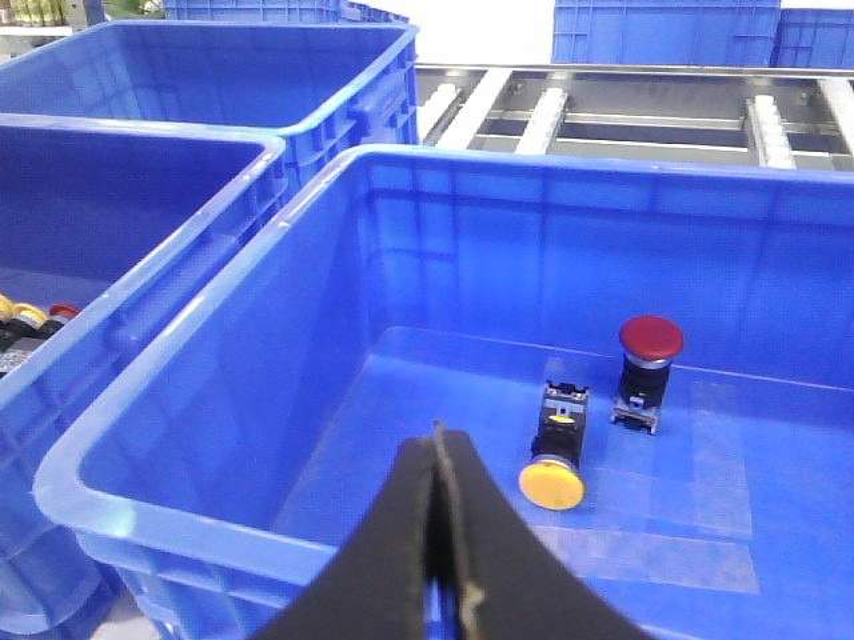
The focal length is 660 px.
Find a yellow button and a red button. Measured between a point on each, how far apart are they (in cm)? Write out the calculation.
Yellow button: pixel (550, 483), depth ≈ 39.6 cm
Red button: pixel (647, 336), depth ≈ 41.2 cm
Difference across the image ≈ 10.8 cm
Depth difference = 41.2 − 39.6 = 1.6 cm
Total distance = √(difference across the image² + depth difference²) = √(10.8² + 1.6²) = 10.9 cm
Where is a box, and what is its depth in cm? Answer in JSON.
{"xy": [431, 283], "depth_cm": 51.3}
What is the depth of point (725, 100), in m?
1.000
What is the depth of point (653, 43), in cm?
133.1
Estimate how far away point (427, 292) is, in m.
0.520
